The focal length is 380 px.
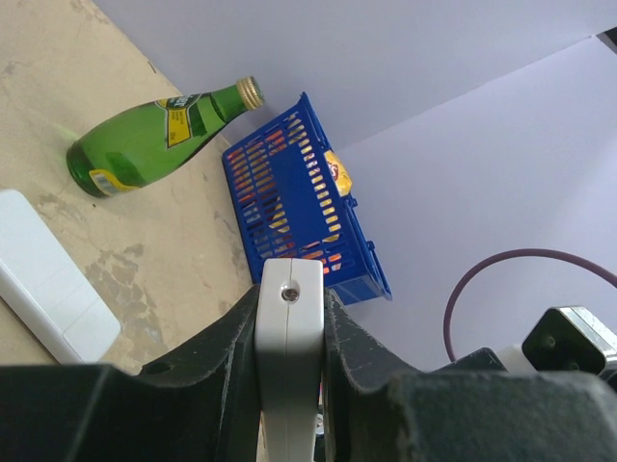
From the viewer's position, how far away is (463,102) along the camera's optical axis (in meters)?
0.962

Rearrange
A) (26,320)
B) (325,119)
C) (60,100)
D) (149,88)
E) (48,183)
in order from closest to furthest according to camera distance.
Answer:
1. (26,320)
2. (48,183)
3. (60,100)
4. (149,88)
5. (325,119)

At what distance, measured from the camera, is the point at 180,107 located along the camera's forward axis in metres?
0.326

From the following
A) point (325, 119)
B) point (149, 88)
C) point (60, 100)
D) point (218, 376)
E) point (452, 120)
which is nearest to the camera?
point (218, 376)

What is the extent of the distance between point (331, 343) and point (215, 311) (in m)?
0.433

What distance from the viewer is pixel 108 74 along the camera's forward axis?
0.471 meters

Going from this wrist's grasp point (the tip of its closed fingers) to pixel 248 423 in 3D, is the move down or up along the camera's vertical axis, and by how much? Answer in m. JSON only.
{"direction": "down", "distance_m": 0.026}

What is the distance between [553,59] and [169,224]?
986mm

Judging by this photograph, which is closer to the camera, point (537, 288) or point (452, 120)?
point (537, 288)

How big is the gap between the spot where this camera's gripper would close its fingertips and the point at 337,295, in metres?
0.552

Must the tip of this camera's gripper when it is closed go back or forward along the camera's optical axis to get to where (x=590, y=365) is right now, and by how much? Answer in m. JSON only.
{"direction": "forward", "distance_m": 0.053}

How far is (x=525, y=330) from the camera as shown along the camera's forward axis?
749 millimetres

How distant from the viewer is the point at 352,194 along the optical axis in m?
0.977

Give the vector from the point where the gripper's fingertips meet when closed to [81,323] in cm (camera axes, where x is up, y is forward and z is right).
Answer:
(-4.0, 11.8, -15.9)

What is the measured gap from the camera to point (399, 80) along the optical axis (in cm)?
84.5

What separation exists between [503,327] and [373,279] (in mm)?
358

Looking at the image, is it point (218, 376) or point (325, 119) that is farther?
point (325, 119)

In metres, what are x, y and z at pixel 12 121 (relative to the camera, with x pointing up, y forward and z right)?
(0.091, 0.300, -0.245)

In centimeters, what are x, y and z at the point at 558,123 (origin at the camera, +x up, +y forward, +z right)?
(25.6, 86.1, 56.6)

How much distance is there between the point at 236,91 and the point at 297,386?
0.281 metres

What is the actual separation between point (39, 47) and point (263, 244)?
0.409 m

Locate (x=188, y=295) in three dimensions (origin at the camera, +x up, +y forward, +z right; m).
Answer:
(-0.073, 0.449, -0.151)

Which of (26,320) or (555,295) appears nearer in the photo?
(26,320)

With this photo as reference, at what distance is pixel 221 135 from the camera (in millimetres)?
814

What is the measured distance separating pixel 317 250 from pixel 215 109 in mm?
339

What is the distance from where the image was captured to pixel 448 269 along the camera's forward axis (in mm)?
839

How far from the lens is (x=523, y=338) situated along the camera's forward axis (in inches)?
29.36
